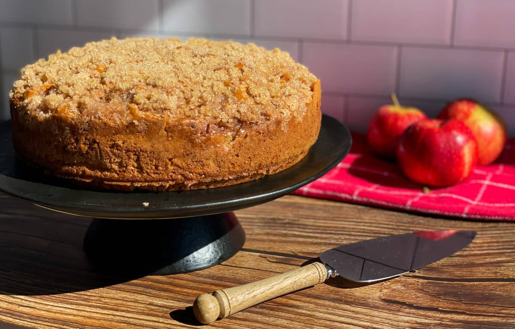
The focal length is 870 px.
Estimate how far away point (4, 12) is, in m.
1.166
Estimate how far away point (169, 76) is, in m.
0.650
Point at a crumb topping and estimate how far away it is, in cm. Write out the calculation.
Pixel: (164, 81)
Endpoints: (16, 83), (314, 81)
Span in the image = √((314 - 16)² + (83 - 81)²) = 298 px
Real span ≈ 22.3 cm
Depth = focal length × real span / span in the image = 870 × 22.3 / 298 = 65.1 cm
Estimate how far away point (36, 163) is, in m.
0.651
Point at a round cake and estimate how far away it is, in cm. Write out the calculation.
Pixel: (164, 113)
Endpoints: (12, 115), (319, 110)
Span in the image = √((319 - 12)² + (115 - 110)²) = 307 px
Real span ≈ 22.3 cm
Depth = focal length × real span / span in the image = 870 × 22.3 / 307 = 63.2 cm
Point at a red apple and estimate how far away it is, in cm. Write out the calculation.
Pixel: (437, 152)
Endpoints: (397, 154), (476, 151)
Span in the image = √((476 - 397)² + (154 - 151)²) = 79 px
Real span ≈ 7.9 cm
Depth = focal length × real span / span in the image = 870 × 7.9 / 79 = 87.0 cm
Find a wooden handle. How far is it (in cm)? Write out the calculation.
Pixel: (255, 292)
Endpoints: (194, 312), (326, 269)
Span in the image = √((326 - 194)² + (312 - 269)²) = 139 px
Real span ≈ 9.9 cm
Depth = focal length × real span / span in the image = 870 × 9.9 / 139 = 62.0 cm
